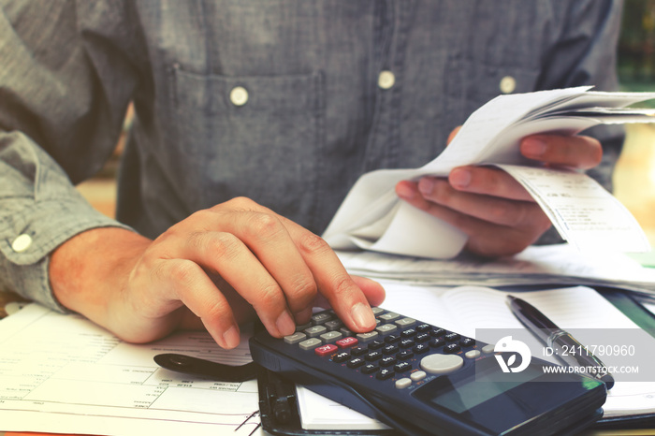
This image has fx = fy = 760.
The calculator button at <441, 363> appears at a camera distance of 37.8cm.
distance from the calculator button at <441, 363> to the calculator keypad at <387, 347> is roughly 3.0cm
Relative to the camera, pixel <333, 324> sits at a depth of 42.8cm.
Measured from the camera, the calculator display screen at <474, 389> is 35.9cm away.
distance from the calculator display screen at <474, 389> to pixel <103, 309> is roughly 24.3cm
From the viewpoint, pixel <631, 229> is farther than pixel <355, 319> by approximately 8.4cm.
